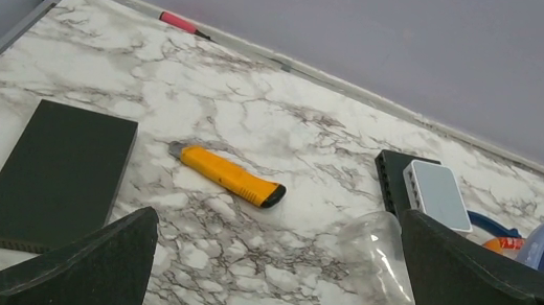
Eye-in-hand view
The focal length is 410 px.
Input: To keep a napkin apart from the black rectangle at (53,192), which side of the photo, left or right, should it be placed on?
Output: Right
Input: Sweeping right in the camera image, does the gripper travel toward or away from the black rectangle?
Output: Away from
